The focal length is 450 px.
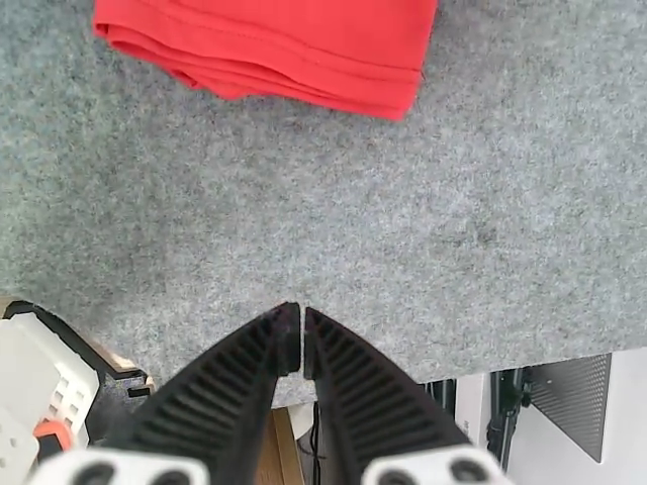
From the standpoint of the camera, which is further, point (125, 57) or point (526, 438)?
point (526, 438)

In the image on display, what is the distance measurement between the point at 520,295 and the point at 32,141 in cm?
29.3

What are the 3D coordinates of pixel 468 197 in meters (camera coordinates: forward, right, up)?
(0.274, 0.081, 0.027)

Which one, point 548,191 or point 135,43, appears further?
point 548,191

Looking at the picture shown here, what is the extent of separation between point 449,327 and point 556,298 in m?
0.079

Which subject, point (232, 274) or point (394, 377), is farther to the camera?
point (232, 274)

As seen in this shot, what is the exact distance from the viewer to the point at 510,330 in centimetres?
31.3

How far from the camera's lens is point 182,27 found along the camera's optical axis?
7.28 inches

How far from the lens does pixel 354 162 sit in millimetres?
252

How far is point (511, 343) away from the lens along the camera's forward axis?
0.317 meters

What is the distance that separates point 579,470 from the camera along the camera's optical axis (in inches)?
37.61

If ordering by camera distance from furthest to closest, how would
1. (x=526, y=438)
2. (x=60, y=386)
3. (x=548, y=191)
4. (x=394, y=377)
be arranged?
(x=526, y=438) > (x=548, y=191) > (x=60, y=386) > (x=394, y=377)

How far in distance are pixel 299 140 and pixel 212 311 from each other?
108mm

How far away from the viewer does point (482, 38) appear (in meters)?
0.246

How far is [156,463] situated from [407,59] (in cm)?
19.3

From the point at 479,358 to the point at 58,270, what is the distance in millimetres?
263

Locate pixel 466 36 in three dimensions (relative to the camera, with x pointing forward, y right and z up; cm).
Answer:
(24.4, 7.1, 11.0)

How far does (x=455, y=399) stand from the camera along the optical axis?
1.246 m

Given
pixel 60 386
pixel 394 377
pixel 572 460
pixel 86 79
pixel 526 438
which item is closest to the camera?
pixel 394 377

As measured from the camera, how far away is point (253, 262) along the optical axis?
257mm

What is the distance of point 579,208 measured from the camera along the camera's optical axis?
0.964 ft

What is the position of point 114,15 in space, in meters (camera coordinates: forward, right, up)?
(0.172, -0.082, 0.086)
